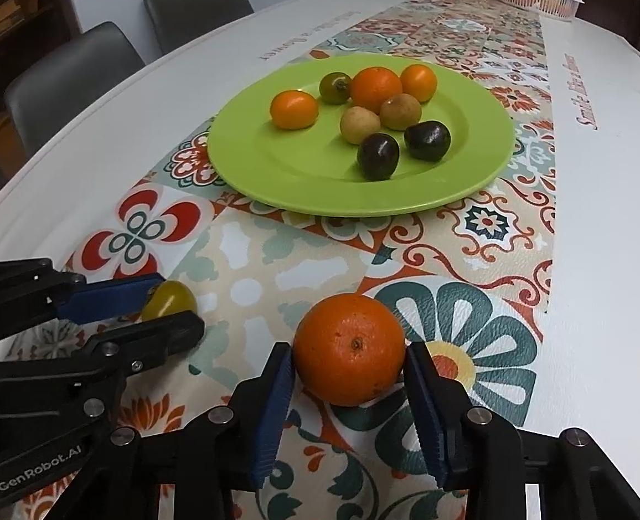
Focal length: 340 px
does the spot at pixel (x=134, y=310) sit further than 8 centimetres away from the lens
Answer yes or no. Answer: Yes
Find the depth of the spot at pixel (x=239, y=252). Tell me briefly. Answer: 18.3 centimetres or so.
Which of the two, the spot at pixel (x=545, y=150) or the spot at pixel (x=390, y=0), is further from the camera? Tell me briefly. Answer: That's the spot at pixel (x=390, y=0).
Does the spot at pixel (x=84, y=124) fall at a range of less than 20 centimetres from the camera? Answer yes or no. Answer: No
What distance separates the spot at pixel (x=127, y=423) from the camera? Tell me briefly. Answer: I'd say 13.0 centimetres.
